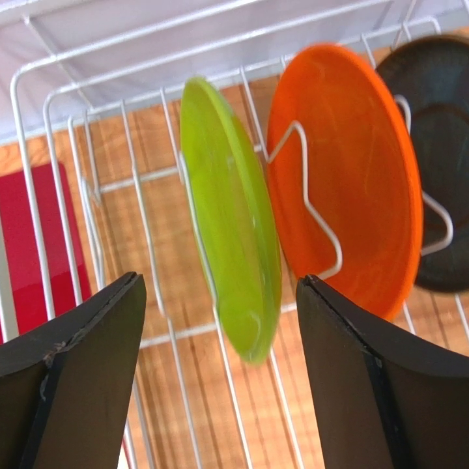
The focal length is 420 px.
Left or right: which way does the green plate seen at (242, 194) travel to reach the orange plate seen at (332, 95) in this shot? right
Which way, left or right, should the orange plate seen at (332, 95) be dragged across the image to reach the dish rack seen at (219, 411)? left
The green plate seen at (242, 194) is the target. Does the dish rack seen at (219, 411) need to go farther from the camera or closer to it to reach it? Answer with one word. closer
